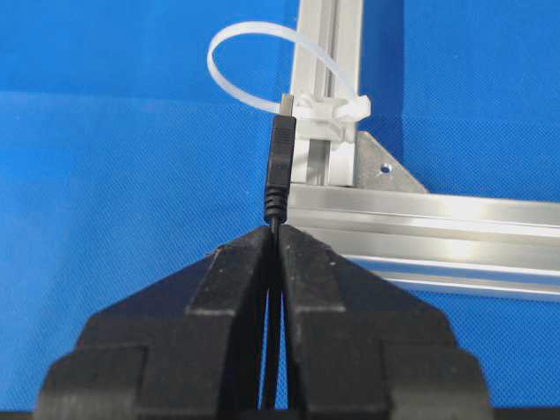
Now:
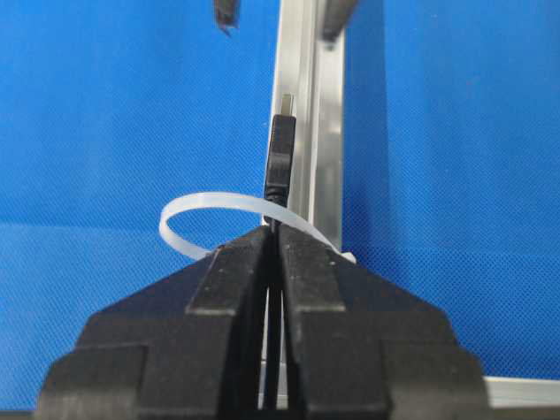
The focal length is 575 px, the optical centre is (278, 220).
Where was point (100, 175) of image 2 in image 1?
[152, 60]
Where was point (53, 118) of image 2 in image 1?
[112, 16]
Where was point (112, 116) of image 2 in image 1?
[162, 14]
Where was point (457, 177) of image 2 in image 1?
[465, 63]
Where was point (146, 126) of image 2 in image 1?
[192, 22]
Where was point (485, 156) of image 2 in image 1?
[490, 47]
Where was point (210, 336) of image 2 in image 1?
on the gripper
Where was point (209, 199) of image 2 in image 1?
[251, 25]
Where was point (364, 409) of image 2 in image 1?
on the gripper
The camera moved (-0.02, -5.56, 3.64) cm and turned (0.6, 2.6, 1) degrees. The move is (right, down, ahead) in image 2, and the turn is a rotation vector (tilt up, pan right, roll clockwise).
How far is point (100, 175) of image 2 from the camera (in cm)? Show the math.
In image 1: (152, 60)
Lens distortion: small
Without the rotation = (152, 60) rotated by (-0.6, -2.6, -1) degrees = (122, 67)
Parallax in y = 67 - 175 = -108 px
Pixels from centre = 67 - 220 = -153 px
Depth = (focal length · move down - pixels from centre · move ahead) / parallax = (575 · (-5.56) - (-153) · 3.64) / (-108) = (-3197 - (-556.92)) / (-108) = -2640.08 / (-108) = 24.4 cm
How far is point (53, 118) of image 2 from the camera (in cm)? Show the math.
In image 1: (112, 16)
Lens distortion: small
Without the rotation = (112, 16) rotated by (-0.6, -2.6, -1) degrees = (80, 23)
Parallax in y = 23 - 118 = -95 px
Pixels from centre = 23 - 220 = -197 px
Depth = (focal length · move down - pixels from centre · move ahead) / parallax = (575 · (-5.56) - (-197) · 3.64) / (-95) = (-3197 - (-717.08)) / (-95) = -2479.92 / (-95) = 26.1 cm
